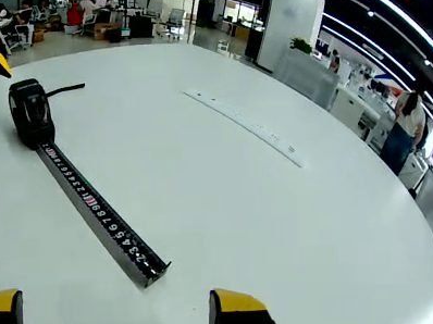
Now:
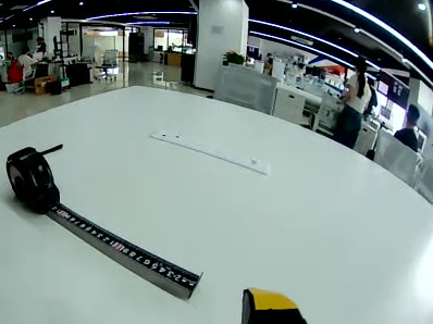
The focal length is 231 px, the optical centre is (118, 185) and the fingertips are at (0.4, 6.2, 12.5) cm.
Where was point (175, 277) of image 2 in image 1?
[137, 256]
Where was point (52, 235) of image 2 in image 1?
[34, 174]
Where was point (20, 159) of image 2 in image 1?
[17, 89]
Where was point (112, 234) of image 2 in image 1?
[89, 184]
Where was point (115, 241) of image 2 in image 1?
[90, 194]
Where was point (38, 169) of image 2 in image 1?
[32, 100]
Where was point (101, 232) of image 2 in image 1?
[80, 179]
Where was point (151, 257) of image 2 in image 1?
[121, 222]
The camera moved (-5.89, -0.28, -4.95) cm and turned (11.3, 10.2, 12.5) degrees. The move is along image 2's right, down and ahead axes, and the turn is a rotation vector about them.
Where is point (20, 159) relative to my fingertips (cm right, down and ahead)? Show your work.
Match in image 1: (17, 89)
Lens distortion: too large to triangulate
Depth by eye ≈ 30.1 cm
Right of the camera ≈ -13.7 cm
Down from the camera ≈ -3.7 cm
From the fingertips = (right, down, depth) - fingertips = (-13.7, -3.7, 30.1) - (0.4, 6.2, 12.5) = (-14.1, -9.9, 17.6) cm
Is that point where the fingertips would close? no
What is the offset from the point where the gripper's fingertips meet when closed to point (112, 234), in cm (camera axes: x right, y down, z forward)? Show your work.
Match in image 1: (89, 184)
Lens distortion: small
Without the rotation = (89, 184) rotated by (-11.3, -10.2, -12.5) degrees = (51, 242)
Parallax in x = 51 - 112 = -61 px
Pixels from centre = 51 - 118 = -67 px
Depth = (focal length × move right - pixels from centre × move ahead) / parallax = (231 × (-5.89) - (-67) × (-4.95)) / (-61) = (-1360.59 - 331.65) / (-61) = -1692.24 / (-61) = 27.7 cm
Right of the camera = (x - centre x) × depth / focal length = (112 - 118) × 27.7 / 231 = -0.7 cm
Down from the camera = (y - centre y) × depth / focal length = (234 - 185) × 27.7 / 231 = 5.9 cm
From the fingertips = (right, down, depth) - fingertips = (-0.7, 5.9, 27.7) - (0.4, 6.2, 12.5) = (-1.1, -0.3, 15.2) cm
Is that point where the fingertips would close? no
